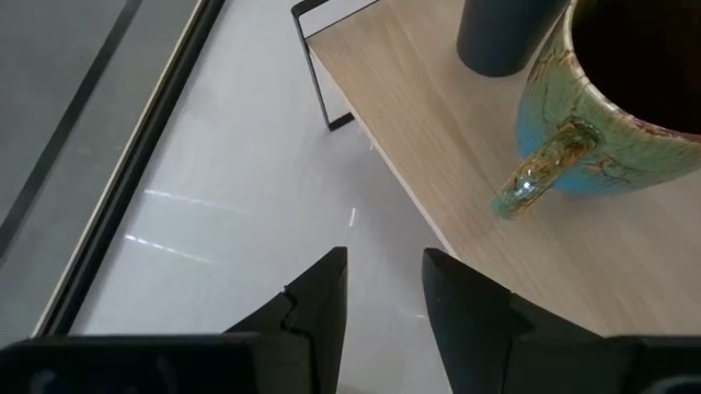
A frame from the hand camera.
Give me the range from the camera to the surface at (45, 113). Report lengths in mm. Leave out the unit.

1543

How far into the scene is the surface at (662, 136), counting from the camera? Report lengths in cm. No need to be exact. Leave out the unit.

14

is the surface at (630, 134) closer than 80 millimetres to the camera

No

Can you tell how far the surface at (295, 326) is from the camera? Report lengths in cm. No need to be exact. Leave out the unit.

6

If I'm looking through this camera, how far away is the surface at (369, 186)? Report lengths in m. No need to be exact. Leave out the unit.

0.42

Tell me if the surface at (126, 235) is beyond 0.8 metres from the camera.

No

